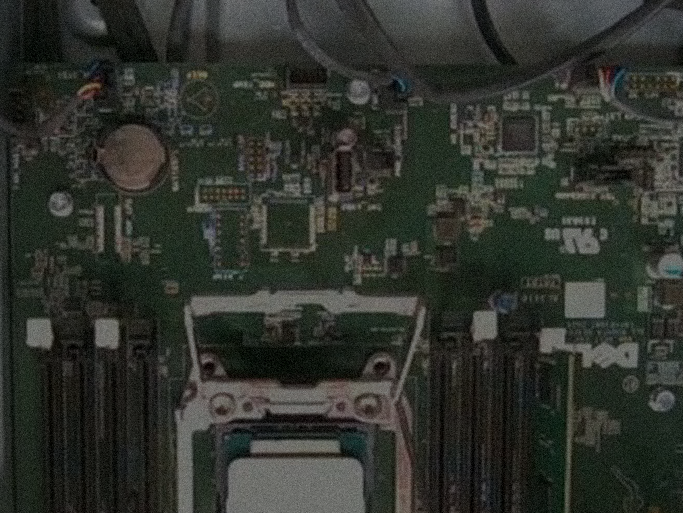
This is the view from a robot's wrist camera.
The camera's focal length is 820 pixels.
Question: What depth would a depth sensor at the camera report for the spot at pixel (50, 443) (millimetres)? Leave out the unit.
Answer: 257

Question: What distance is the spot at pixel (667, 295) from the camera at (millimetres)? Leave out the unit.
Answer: 276

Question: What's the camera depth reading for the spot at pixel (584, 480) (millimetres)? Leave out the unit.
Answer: 276

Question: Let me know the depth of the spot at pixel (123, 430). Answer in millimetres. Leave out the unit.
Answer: 258

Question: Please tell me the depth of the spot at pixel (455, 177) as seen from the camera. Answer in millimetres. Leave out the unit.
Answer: 274

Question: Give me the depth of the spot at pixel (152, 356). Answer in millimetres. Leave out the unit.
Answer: 260

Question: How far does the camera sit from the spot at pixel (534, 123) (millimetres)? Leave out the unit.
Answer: 276

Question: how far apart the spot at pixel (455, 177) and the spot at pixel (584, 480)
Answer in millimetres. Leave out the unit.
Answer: 110

